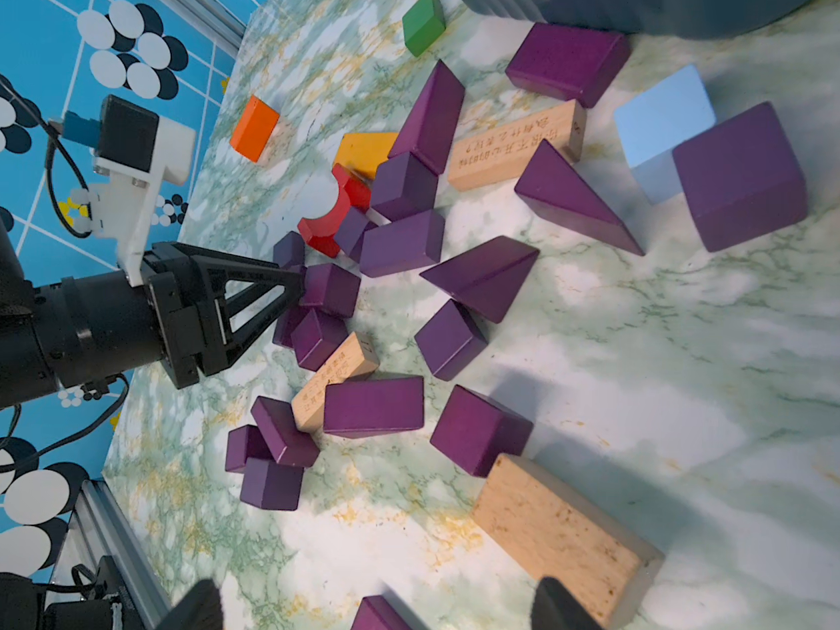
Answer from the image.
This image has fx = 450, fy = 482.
**If you push the tan block located at (x=493, y=155) sideways from its right side, as seen from the camera, does it move toward the gripper or away from the gripper?
[1] away from the gripper
[2] toward the gripper**
2

**If each half of the frame held a separate inventory, which half's inventory, right or left, would contain the light-blue cube located at (x=666, y=114)?
[1] right
[2] left**
1

**Does the right side of the frame lie nearer to the light-blue cube located at (x=666, y=114) than the left side does?
[1] no
[2] yes**
2

